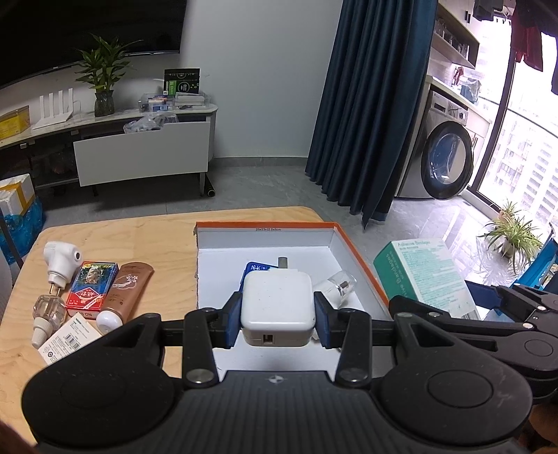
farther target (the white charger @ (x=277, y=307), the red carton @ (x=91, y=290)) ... the red carton
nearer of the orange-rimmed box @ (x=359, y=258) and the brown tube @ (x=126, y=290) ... the brown tube
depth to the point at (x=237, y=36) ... 44 inches
